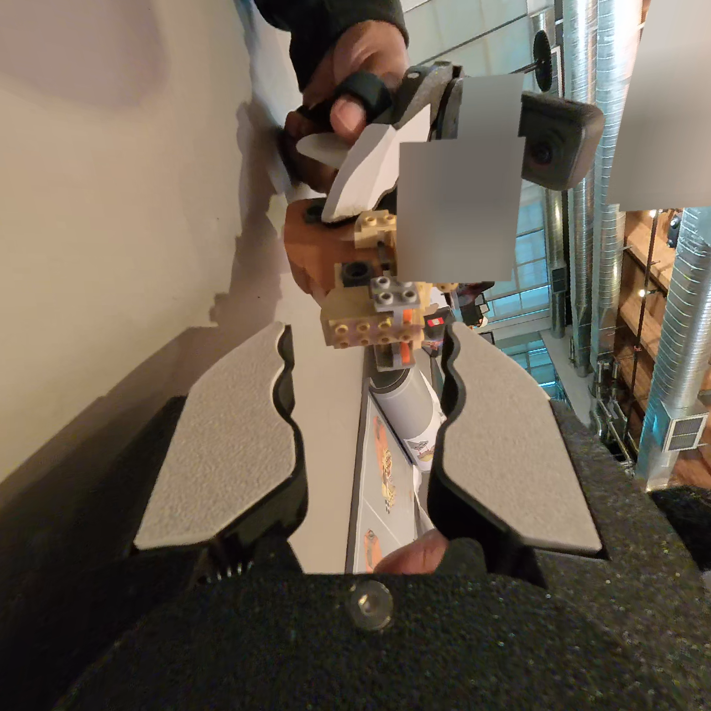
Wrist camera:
In this image, the depth of the surface at x=492, y=430 is roughly 8.2 centimetres.
Measured from the camera, the surface at x=393, y=640 is 4.7 centimetres away.
The distance from the camera to the surface at x=434, y=537 is 17.9 centimetres.
